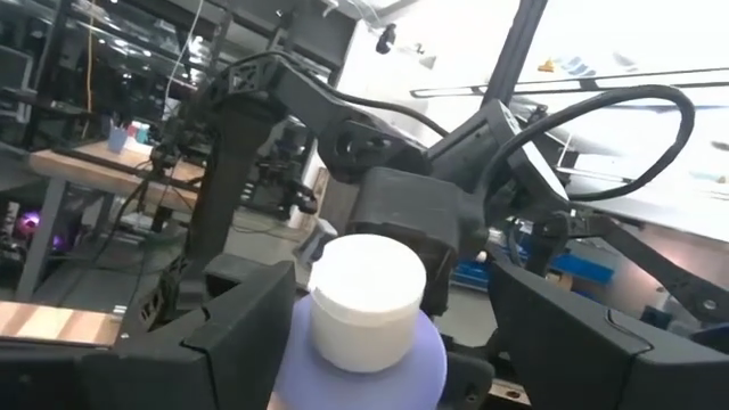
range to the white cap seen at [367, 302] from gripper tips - 2.8 centimeters
